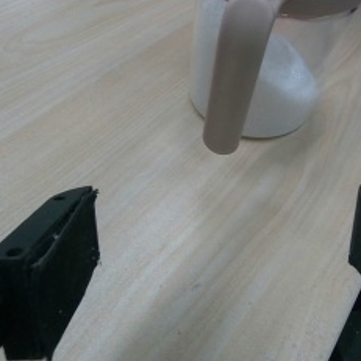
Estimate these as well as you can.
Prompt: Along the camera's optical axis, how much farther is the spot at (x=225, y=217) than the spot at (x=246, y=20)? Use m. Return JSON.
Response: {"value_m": 0.051}

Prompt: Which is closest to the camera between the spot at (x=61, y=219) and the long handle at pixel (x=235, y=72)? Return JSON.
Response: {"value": "spot at (x=61, y=219)"}

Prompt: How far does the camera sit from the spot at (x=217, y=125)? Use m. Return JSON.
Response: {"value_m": 0.151}

